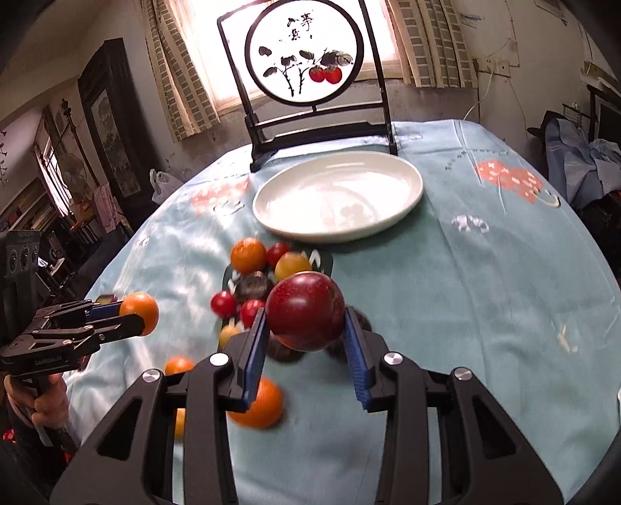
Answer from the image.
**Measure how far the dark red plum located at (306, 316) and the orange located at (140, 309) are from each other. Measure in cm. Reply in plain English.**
Roughly 14.9 cm in a straight line.

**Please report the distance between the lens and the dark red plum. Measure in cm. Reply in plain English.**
Around 9.7 cm.

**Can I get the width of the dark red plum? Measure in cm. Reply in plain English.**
I'd estimate 3.7 cm.

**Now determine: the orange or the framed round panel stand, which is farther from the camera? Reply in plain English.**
The framed round panel stand is the more distant one.

